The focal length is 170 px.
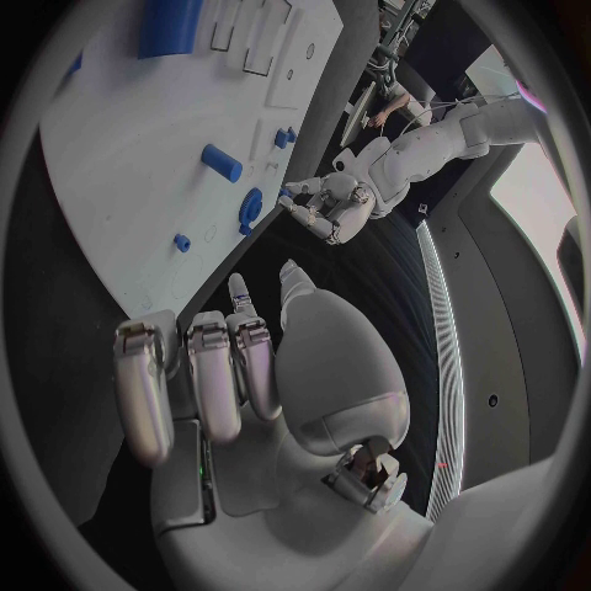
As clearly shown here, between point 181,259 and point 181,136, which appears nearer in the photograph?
point 181,136

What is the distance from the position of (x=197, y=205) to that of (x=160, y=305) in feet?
0.361

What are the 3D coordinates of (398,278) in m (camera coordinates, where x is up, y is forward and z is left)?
(0.131, 1.447, -1.070)

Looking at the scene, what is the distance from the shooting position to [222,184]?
0.569 ft

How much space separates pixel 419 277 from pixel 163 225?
2439 mm

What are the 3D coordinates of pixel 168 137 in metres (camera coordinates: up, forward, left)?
(0.091, 0.078, 0.089)

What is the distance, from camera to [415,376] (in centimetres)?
99.4

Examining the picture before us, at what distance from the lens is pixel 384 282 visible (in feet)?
4.226

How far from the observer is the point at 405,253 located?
1.866 meters

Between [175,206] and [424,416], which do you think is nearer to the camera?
[175,206]

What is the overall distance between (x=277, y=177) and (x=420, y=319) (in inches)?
67.42

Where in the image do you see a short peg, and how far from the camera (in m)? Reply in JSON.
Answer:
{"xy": [223, 161], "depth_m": 0.116}

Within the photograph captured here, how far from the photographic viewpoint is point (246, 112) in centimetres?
13.8

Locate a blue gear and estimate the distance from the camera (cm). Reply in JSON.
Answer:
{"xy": [250, 203], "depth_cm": 26.1}

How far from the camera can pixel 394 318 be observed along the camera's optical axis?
3.774ft

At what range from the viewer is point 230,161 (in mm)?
116

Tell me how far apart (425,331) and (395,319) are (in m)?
0.540

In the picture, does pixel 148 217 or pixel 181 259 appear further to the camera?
pixel 181 259

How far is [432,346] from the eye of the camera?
127.0 centimetres
